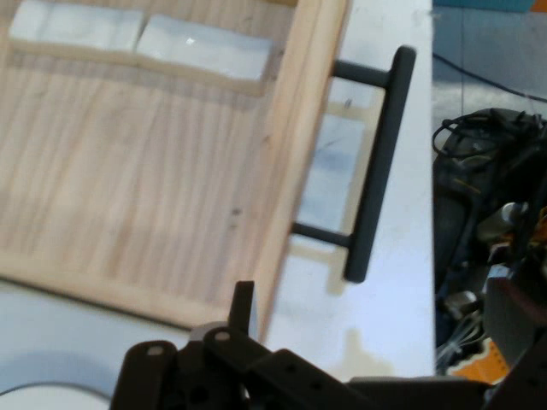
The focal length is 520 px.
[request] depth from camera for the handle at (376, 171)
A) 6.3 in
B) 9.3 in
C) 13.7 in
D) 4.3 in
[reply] C
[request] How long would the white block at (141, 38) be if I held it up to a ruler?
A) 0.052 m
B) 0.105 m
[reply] B
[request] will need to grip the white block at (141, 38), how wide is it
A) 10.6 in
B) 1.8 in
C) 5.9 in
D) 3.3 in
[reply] B
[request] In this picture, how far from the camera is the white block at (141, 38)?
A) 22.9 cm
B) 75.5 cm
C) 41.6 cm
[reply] C
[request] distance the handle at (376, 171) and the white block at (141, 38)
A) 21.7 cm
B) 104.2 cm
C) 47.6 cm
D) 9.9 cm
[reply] A
